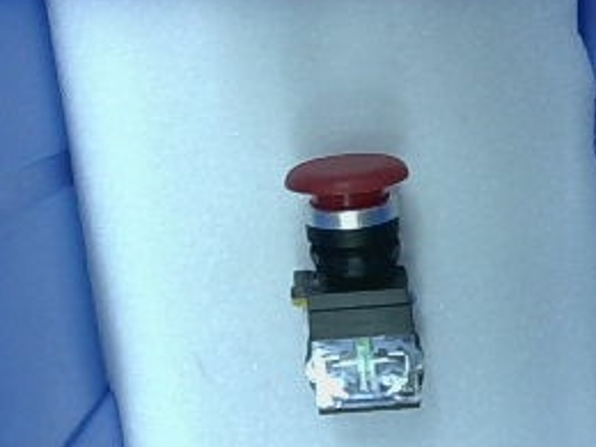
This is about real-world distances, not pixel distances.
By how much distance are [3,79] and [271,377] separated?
0.133m

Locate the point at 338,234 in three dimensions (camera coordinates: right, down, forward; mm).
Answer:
(12, 3, 321)

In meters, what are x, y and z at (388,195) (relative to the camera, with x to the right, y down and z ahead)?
(0.028, -0.008, 0.324)

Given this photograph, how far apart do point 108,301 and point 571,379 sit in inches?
6.22

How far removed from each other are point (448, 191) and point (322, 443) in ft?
0.320

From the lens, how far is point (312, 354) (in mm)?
330

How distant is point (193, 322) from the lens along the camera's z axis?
36.2 cm

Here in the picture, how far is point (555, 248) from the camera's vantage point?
34.7 cm

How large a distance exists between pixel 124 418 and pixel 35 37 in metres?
0.132

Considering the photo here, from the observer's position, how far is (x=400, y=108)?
342mm

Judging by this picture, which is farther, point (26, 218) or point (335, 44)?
point (335, 44)

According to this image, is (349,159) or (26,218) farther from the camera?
(349,159)

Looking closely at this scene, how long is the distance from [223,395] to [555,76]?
154 millimetres

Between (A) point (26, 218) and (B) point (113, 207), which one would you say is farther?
(B) point (113, 207)

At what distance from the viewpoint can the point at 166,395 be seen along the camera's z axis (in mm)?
367

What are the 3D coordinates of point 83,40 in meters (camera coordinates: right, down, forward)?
(-0.068, -0.059, 0.344)

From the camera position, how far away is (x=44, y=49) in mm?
340

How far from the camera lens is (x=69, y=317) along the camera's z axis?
13.36 inches

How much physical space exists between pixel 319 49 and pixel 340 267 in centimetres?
7.1

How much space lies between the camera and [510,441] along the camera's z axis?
0.361m

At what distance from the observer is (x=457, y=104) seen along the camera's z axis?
0.340m
